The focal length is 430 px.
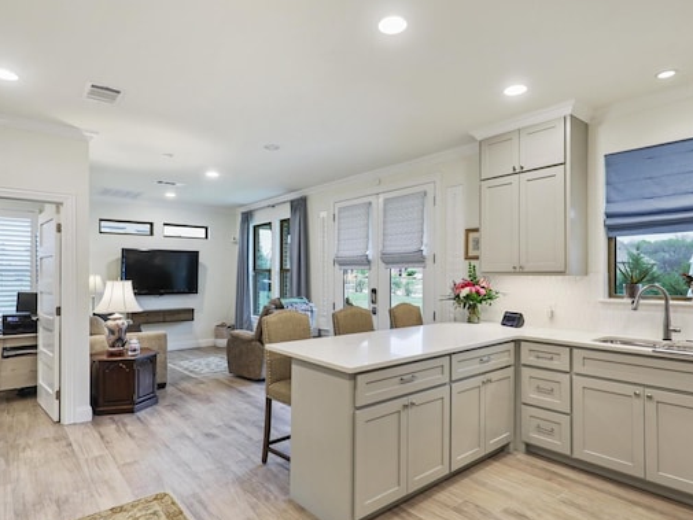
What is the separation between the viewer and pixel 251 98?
11.0 feet

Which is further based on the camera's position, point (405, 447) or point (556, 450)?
point (556, 450)

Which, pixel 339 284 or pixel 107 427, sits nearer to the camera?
pixel 107 427

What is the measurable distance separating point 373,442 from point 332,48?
231cm

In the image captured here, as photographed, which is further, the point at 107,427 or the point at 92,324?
the point at 92,324

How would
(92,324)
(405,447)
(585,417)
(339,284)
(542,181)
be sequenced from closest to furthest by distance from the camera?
(405,447), (585,417), (542,181), (92,324), (339,284)

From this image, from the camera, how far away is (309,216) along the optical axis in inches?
264

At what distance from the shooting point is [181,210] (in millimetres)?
8294

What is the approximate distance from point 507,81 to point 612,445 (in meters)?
2.60

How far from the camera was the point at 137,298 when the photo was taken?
756 cm

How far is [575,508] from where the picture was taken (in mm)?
2550

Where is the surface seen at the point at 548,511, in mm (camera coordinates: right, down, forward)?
(1205, 1502, 2515)

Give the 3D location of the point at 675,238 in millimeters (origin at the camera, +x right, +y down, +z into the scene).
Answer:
(2489, -163, 3248)

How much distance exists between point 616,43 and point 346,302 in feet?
13.9

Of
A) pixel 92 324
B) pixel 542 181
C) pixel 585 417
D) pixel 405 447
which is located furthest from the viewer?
pixel 92 324

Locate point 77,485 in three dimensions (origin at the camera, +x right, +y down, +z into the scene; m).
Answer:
(-1.81, 1.51, 2.83)

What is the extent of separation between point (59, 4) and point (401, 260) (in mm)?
3868

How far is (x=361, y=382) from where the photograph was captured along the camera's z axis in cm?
225

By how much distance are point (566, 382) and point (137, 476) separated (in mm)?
3127

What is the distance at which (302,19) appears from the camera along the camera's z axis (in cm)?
234

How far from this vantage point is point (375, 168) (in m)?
5.49

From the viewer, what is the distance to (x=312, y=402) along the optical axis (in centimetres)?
247

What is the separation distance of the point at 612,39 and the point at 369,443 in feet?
8.85
